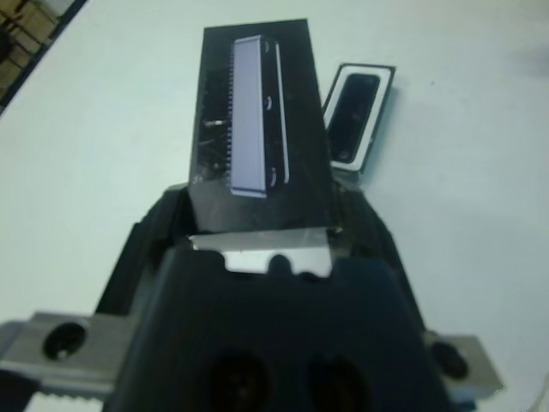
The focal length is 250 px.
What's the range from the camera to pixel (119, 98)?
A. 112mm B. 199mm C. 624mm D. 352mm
D.
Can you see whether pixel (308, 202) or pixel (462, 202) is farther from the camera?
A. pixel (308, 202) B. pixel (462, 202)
B.
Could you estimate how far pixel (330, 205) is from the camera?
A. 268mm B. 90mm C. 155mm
B.
